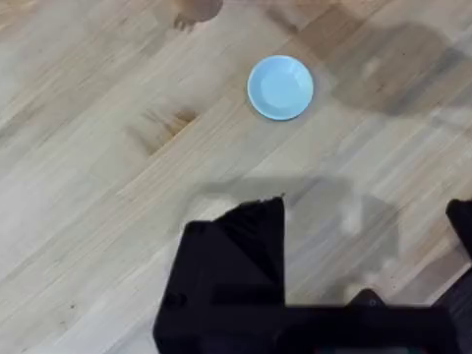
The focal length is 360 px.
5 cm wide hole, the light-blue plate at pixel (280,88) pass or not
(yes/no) no
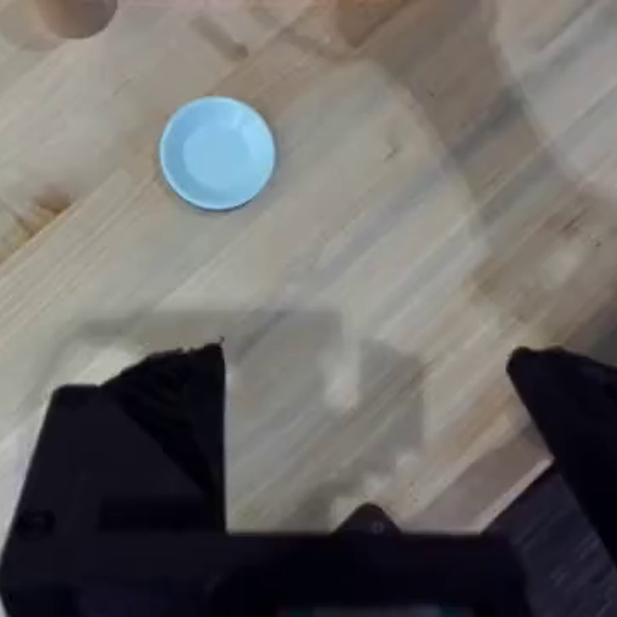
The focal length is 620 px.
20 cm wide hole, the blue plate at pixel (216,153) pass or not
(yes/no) yes
